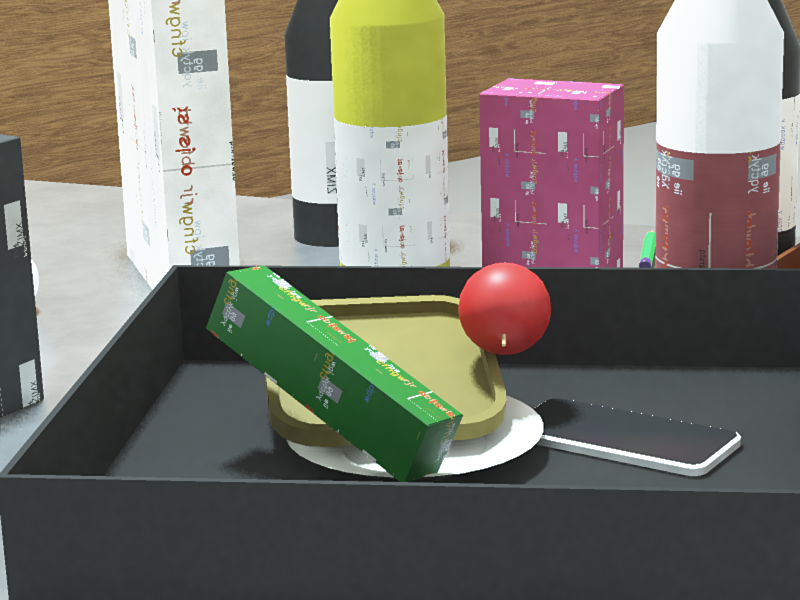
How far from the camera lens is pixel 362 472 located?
1.145 metres

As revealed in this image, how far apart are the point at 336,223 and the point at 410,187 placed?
245mm

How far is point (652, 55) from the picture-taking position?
5022 millimetres

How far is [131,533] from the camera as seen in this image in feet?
3.311

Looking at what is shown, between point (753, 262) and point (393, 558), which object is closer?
point (393, 558)

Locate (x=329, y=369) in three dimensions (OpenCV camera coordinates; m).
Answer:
(-0.042, 0.042, 1.143)

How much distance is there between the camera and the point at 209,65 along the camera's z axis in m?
1.464

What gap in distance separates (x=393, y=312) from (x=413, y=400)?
19.8 cm

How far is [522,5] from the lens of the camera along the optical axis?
4726 millimetres

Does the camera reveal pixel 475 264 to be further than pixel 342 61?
Yes

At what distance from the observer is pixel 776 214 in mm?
1363

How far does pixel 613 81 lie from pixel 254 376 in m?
3.710

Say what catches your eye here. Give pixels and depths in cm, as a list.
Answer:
- box (552,173): 150.4 cm
- phone (633,437): 120.8 cm

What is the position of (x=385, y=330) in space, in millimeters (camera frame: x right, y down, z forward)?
(-10, 21, 1297)

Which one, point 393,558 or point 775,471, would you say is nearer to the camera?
point 393,558

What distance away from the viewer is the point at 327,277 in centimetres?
137.1

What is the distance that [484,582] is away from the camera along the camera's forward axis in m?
0.993

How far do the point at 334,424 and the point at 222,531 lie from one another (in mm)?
161
